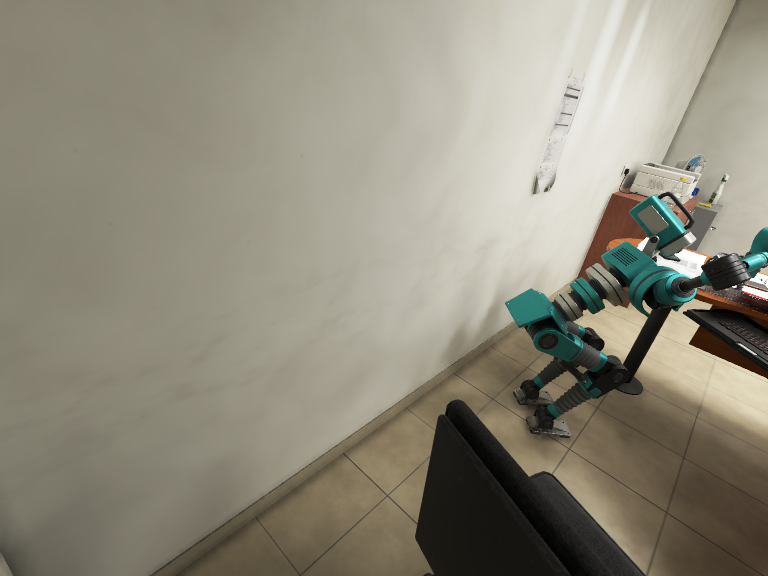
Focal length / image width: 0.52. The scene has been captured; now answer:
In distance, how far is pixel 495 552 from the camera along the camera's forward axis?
634mm

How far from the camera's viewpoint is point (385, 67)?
99.0 cm

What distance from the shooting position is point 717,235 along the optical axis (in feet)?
12.93

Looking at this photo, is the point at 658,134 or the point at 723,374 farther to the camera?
the point at 658,134

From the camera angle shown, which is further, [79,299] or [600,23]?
[600,23]

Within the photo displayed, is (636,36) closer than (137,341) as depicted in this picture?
No

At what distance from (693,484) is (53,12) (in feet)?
8.20

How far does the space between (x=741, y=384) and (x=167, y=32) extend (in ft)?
10.89

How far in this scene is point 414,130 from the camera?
1164 mm

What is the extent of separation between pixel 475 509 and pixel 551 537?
13.8cm

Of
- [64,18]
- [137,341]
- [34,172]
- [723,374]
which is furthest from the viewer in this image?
[723,374]

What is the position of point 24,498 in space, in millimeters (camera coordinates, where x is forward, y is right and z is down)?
(789, -691, 405)

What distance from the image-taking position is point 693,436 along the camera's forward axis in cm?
205.8

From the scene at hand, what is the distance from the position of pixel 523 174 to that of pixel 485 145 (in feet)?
1.40

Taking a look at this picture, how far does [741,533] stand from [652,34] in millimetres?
2471

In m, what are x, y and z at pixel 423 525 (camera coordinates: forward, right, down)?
(0.864, 0.083, 0.500)

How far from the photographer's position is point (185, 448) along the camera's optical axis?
1039 mm

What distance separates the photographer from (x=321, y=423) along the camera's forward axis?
146.6 centimetres

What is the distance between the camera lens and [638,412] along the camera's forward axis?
7.079ft

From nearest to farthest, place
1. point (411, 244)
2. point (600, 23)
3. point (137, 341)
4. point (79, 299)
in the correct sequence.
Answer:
point (79, 299)
point (137, 341)
point (411, 244)
point (600, 23)

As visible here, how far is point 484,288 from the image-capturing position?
81.00 inches

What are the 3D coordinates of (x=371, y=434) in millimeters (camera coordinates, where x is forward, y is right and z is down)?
(1774, -54, 634)

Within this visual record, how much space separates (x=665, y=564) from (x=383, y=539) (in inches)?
39.82
